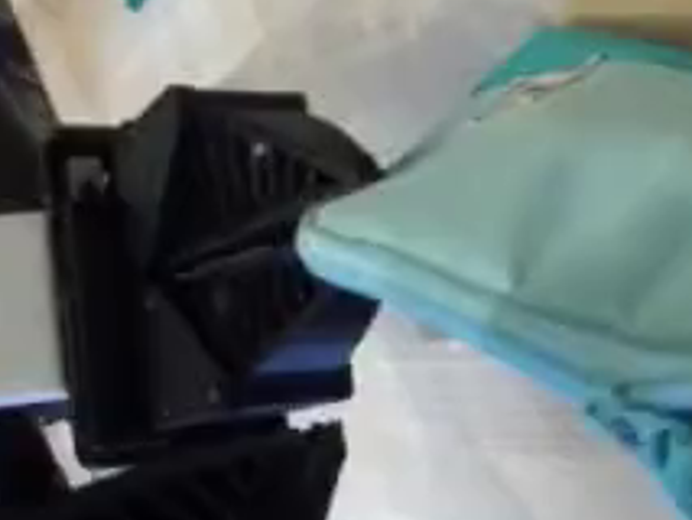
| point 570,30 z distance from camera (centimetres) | 31 |
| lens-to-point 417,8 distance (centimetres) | 40 |
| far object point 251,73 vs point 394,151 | point 251,73 |
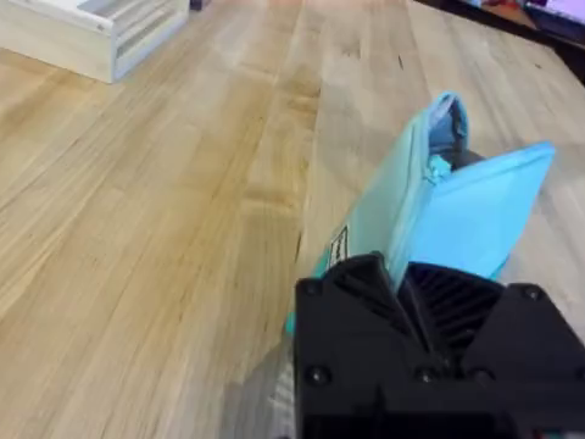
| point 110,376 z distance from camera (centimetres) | 21 |
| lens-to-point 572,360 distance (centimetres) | 11 |
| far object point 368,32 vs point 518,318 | point 368,32 |
